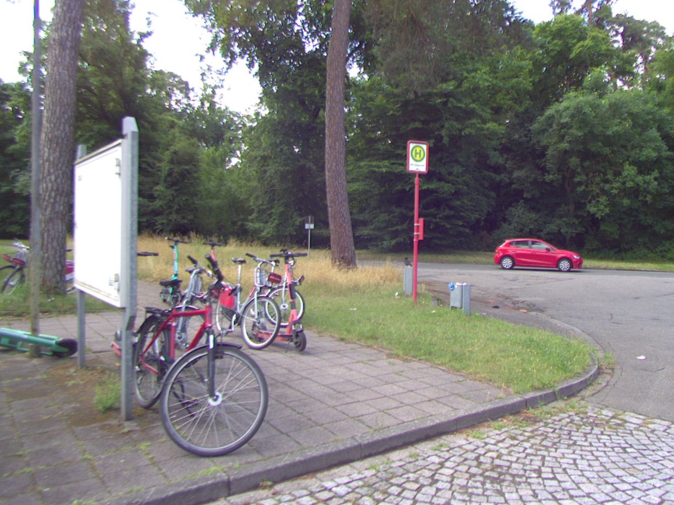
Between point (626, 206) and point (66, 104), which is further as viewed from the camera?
point (626, 206)

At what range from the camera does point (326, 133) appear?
1748cm

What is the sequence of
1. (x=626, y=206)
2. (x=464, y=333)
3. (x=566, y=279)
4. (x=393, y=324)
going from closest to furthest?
(x=464, y=333) < (x=393, y=324) < (x=566, y=279) < (x=626, y=206)

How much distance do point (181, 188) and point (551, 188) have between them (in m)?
29.0

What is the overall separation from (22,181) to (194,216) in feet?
41.8

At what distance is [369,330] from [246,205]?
39.2 m

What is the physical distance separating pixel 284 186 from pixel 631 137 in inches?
906

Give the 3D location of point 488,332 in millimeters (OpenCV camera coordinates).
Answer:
(2233, 1133, 7828)

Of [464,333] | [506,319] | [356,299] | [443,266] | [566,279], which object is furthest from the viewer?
[443,266]

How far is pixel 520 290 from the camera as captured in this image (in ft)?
56.0

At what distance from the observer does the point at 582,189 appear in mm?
33694

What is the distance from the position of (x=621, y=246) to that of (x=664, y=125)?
11.6 meters

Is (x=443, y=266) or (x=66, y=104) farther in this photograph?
(x=443, y=266)

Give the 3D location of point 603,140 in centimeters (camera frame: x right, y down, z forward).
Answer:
(1774, -715, 3470)

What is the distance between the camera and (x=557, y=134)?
3464cm

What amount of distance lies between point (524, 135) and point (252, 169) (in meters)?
19.6

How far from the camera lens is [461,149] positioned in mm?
33230

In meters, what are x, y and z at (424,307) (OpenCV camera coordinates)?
(1.73, 1.05, 10.54)

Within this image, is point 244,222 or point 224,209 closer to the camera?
point 244,222

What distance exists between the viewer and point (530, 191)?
37570mm

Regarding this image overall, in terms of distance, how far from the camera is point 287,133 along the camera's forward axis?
37991mm

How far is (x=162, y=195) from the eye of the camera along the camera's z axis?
4205cm

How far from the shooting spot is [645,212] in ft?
124
